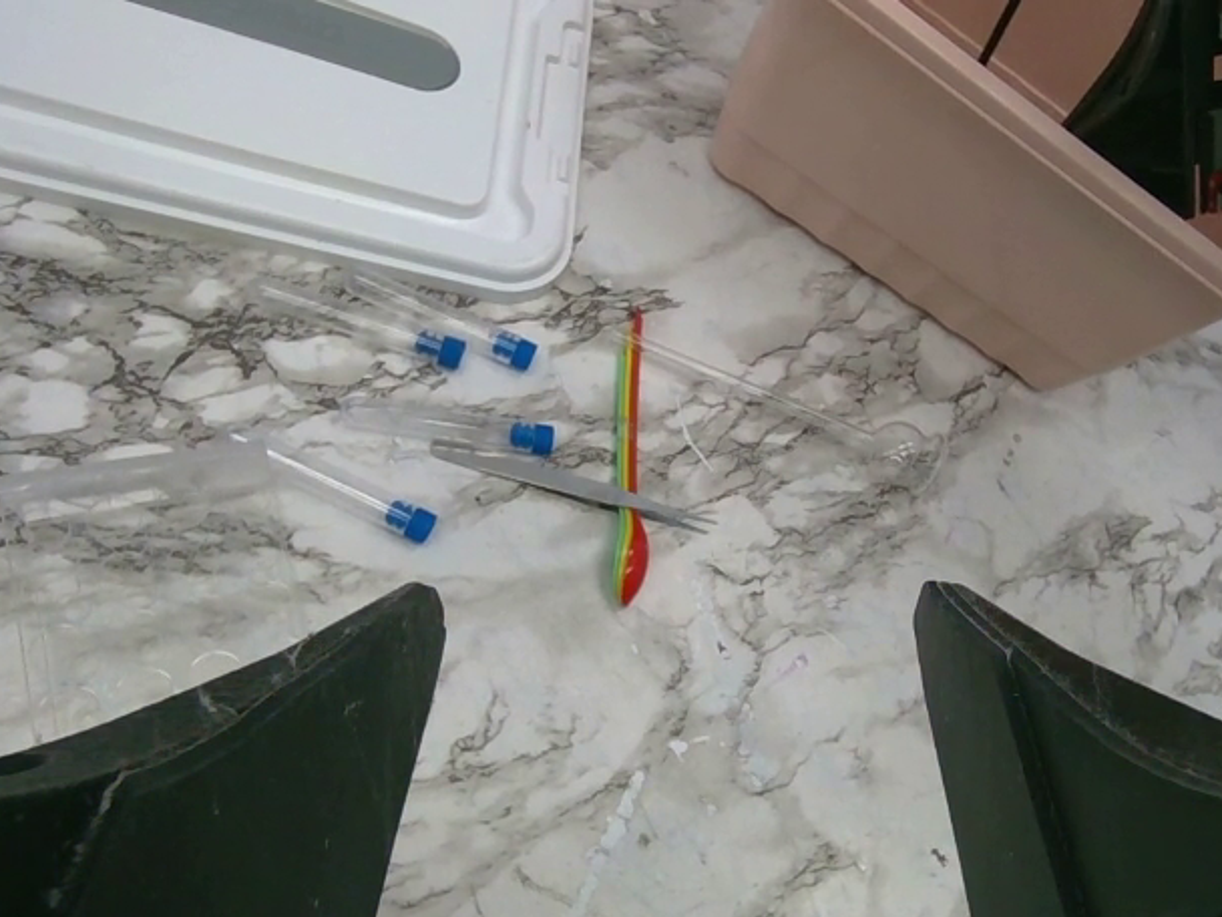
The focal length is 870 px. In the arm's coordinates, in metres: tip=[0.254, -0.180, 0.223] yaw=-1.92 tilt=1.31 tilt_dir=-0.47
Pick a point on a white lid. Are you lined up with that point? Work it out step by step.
White lid: at (181, 109)
Going straight down, the gripper lands at: (484, 750)
Offset right in the picture ≈ -0.149 m
Offset up in the picture ≈ 0.239 m
Picture right, in the arm's axes = (cos(yaw), sin(yaw)) = (cos(-1.92), sin(-1.92)) = (-0.342, -0.940)
Picture up, in the arm's axes = (-sin(yaw), cos(yaw)) = (0.940, -0.342)
Move = offset right · picture right + offset up · picture up = -0.149 · (-0.342, -0.940) + 0.239 · (0.940, -0.342) = (0.276, 0.058) m
Target = tip + move = (0.254, -0.180) + (0.276, 0.058) = (0.530, -0.122) m
Distance to move = √(0.276² + 0.058²) = 0.282 m
Lined up (within 0.02 m)? 0.282 ≥ 0.02, so no
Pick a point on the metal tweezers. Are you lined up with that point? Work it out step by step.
Metal tweezers: at (507, 467)
Going straight down, the gripper lands at: (484, 750)
Offset right in the picture ≈ -0.002 m
Offset up in the picture ≈ 0.114 m
Picture right, in the arm's axes = (cos(yaw), sin(yaw)) = (cos(-1.92), sin(-1.92)) = (-0.342, -0.940)
Picture up, in the arm's axes = (-sin(yaw), cos(yaw)) = (0.940, -0.342)
Move = offset right · picture right + offset up · picture up = -0.002 · (-0.342, -0.940) + 0.114 · (0.940, -0.342) = (0.108, -0.037) m
Target = tip + move = (0.254, -0.180) + (0.108, -0.037) = (0.362, -0.217) m
Distance to move = √(0.108² + (-0.037)²) = 0.114 m
Lined up (within 0.02 m)? 0.114 ≥ 0.02, so no
